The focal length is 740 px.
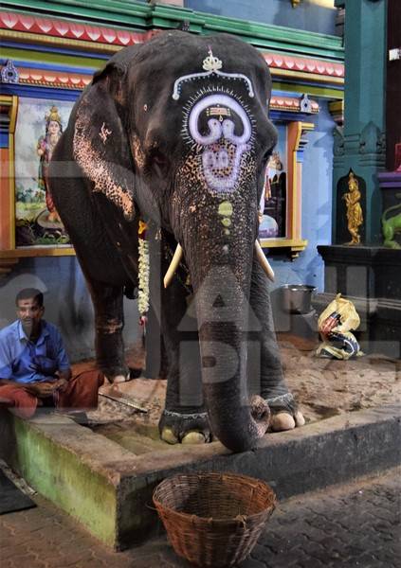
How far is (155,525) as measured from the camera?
3.28 meters

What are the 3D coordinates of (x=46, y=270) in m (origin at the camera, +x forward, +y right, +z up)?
(6.39, -1.33, 0.12)

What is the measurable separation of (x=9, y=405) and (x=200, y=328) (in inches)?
61.0

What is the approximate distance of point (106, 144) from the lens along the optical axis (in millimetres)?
4039

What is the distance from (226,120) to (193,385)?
55.4 inches

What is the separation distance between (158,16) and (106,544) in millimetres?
4744

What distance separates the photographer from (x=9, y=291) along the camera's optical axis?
242 inches

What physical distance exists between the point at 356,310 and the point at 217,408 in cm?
357

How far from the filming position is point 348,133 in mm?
6781

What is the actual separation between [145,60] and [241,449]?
6.42ft

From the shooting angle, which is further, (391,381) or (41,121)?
(41,121)

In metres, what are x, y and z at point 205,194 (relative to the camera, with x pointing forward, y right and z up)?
(3.22, 0.02, 0.39)

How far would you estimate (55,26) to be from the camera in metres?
5.85

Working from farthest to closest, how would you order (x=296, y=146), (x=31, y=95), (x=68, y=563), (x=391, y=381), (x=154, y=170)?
(x=296, y=146) → (x=31, y=95) → (x=391, y=381) → (x=154, y=170) → (x=68, y=563)

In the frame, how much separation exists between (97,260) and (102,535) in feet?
7.72

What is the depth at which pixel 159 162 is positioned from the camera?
3.49 m

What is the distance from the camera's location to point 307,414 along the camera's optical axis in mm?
4367

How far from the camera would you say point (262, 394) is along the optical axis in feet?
13.5

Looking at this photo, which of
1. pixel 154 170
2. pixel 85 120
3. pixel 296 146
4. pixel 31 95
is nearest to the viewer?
pixel 154 170

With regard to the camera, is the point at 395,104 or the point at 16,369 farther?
the point at 395,104

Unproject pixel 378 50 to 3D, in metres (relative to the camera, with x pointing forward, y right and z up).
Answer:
(6.62, 1.60, 2.10)

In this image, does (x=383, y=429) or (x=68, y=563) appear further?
(x=383, y=429)

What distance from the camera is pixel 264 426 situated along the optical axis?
11.7 ft
